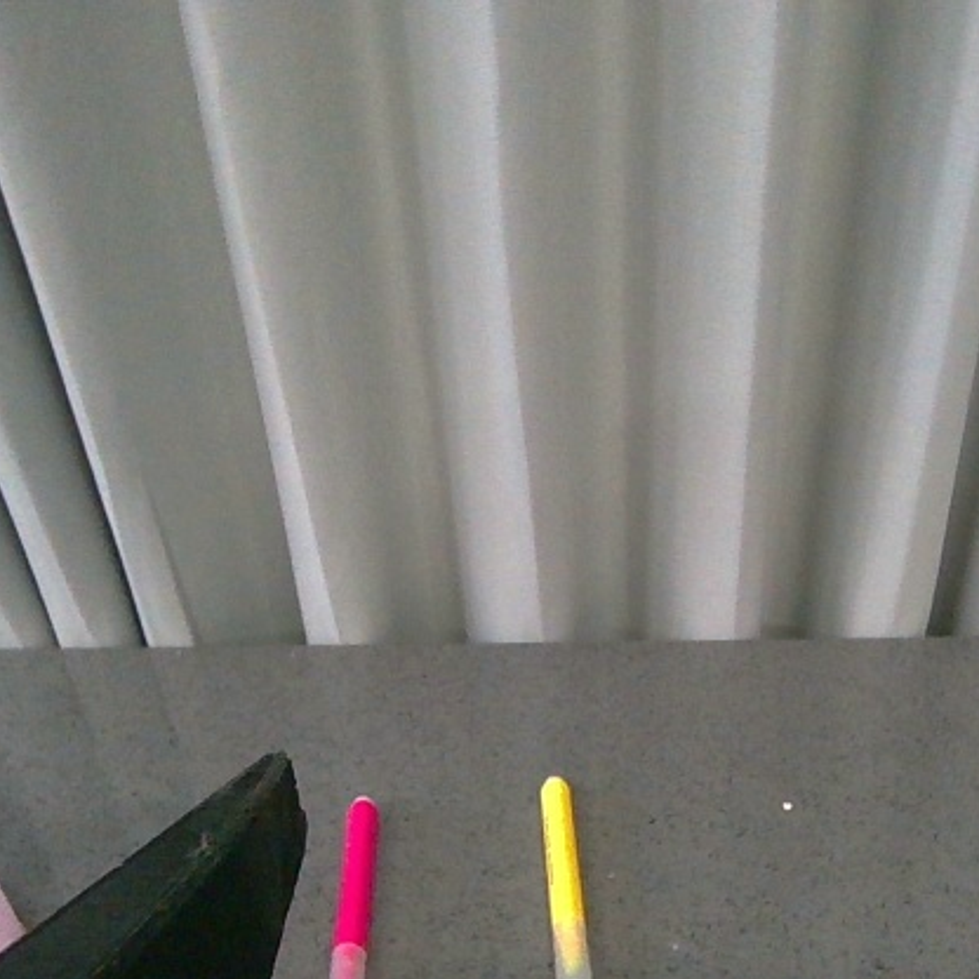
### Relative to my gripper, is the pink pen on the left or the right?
Left.

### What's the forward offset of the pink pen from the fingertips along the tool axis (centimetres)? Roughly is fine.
24 centimetres.

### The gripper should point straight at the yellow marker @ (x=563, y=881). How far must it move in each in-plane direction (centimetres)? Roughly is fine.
2 centimetres to the left, 29 centimetres down.

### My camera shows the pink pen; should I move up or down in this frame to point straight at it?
Down.

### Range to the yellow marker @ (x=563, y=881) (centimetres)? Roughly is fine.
45 centimetres.

